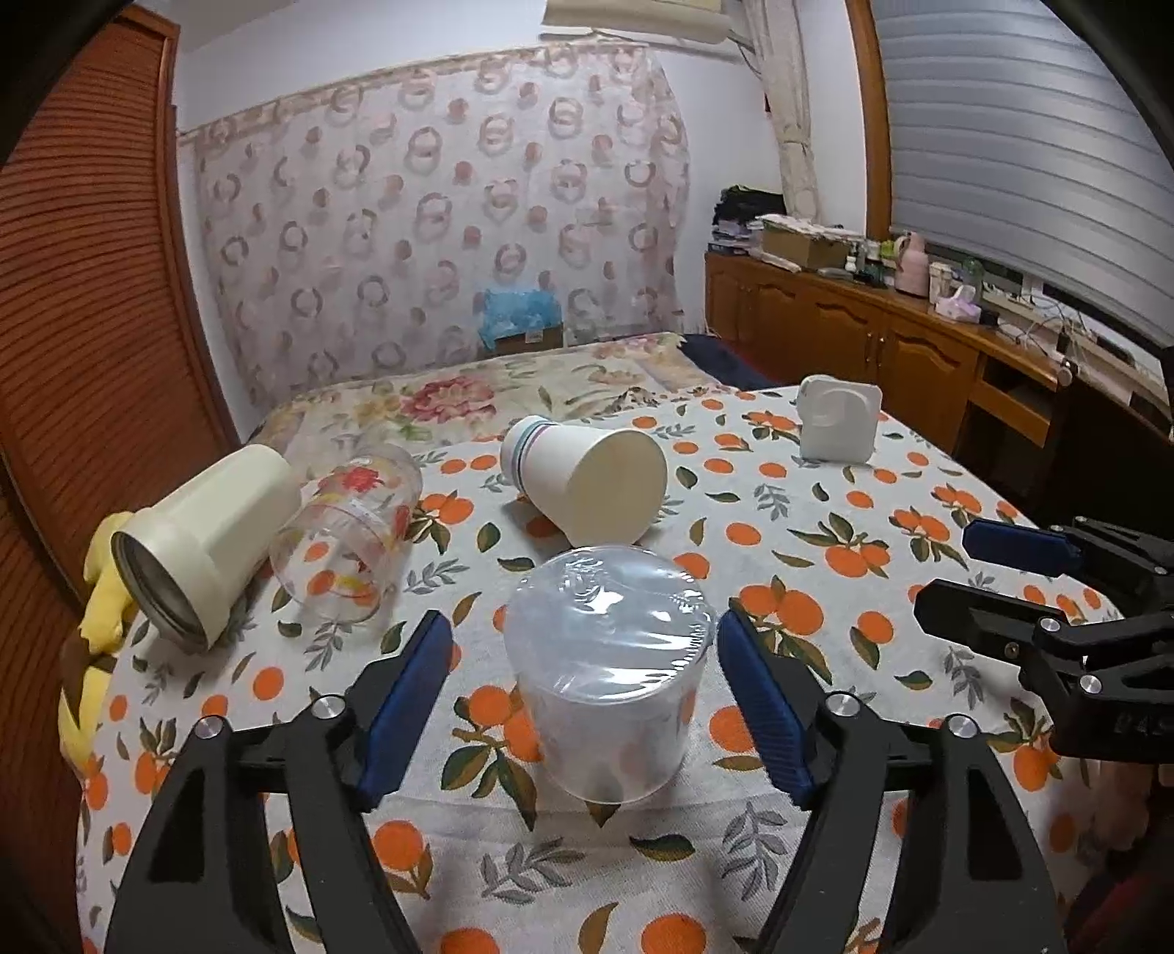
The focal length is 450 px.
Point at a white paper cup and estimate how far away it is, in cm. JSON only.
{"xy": [596, 481], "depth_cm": 22.0}
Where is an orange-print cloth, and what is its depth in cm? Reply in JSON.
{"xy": [491, 859], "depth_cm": 11.9}
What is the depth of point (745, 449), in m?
0.332
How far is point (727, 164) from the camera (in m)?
1.753
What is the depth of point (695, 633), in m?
0.107
